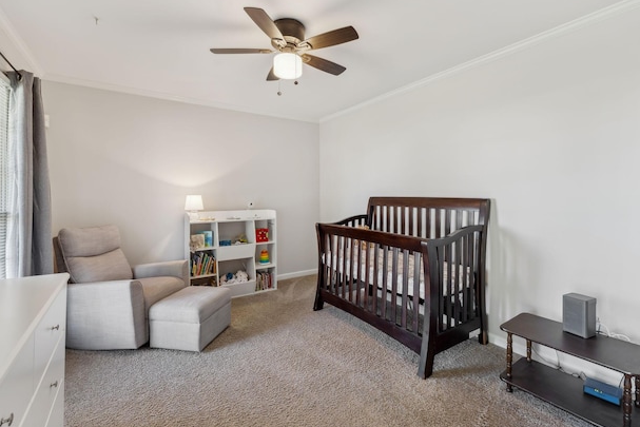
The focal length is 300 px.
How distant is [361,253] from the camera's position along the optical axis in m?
2.61

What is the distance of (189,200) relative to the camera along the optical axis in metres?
3.36

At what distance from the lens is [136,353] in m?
2.33

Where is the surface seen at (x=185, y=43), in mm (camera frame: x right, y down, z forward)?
(-1030, -1297, 2254)

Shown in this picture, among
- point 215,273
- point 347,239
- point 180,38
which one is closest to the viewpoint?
point 180,38

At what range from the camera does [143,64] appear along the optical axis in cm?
263

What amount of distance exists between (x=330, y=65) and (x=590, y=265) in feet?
7.37

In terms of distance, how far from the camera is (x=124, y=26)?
80.0 inches

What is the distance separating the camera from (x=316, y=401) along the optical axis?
71.5 inches

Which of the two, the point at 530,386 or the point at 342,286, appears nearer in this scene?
the point at 530,386

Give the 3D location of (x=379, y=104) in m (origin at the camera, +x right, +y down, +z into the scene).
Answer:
(0.71, -1.31, 3.56)

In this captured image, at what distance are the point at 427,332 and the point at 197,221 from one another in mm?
2668

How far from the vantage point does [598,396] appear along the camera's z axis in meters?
1.71

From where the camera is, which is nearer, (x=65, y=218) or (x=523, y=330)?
(x=523, y=330)

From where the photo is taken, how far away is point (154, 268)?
304cm

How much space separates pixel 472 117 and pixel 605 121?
90cm

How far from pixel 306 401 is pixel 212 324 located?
1094 millimetres

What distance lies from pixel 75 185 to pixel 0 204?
971 mm

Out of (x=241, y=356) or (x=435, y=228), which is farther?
(x=435, y=228)

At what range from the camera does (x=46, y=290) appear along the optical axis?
1.19 m

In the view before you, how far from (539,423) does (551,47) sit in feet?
7.97

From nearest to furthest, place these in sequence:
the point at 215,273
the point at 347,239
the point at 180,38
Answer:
the point at 180,38 < the point at 347,239 < the point at 215,273

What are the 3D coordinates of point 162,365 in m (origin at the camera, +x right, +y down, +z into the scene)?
(-1.15, 1.11, 2.19)
